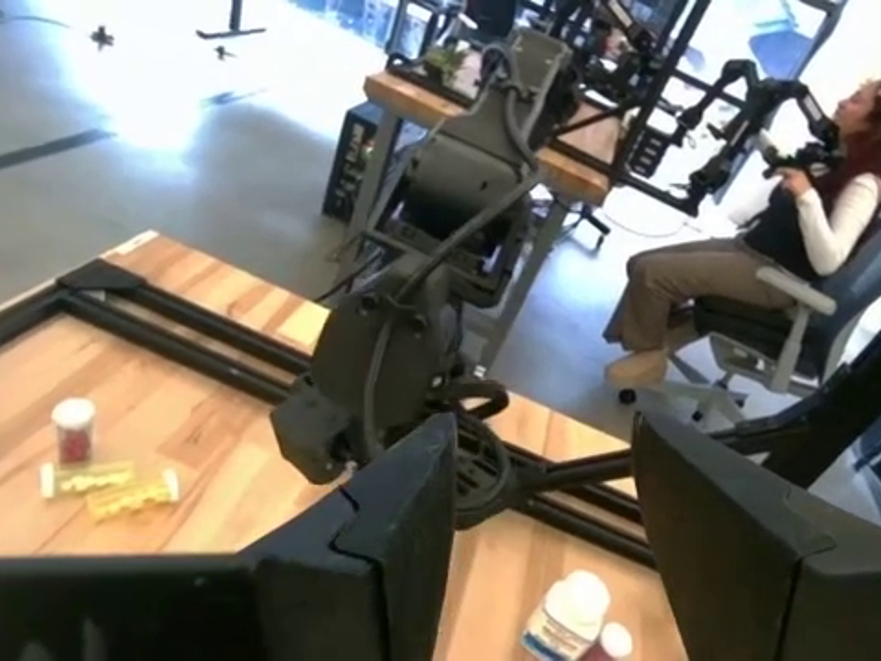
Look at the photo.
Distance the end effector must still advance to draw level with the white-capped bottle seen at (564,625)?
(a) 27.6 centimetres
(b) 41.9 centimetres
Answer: a
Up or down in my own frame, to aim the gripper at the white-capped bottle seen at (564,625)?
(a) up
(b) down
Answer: b
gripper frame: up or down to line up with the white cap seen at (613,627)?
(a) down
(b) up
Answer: a
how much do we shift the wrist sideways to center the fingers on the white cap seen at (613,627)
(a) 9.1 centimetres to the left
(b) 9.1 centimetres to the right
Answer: b
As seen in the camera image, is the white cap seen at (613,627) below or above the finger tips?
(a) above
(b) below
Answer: b
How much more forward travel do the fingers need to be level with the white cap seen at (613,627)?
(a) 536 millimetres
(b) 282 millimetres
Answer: b
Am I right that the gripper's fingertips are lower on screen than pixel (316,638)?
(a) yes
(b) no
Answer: b
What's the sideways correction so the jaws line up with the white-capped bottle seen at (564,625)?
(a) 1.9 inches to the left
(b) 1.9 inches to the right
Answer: b
